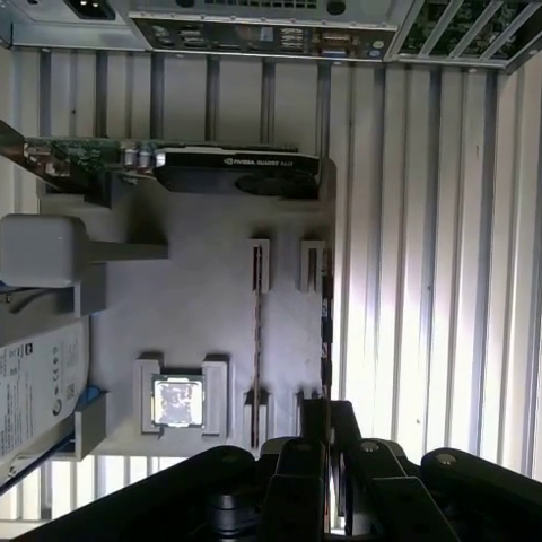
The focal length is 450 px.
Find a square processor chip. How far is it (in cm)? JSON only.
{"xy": [177, 395], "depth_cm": 30.5}
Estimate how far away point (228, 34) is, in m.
0.271
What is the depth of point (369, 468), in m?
0.105
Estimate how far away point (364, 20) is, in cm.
24.5
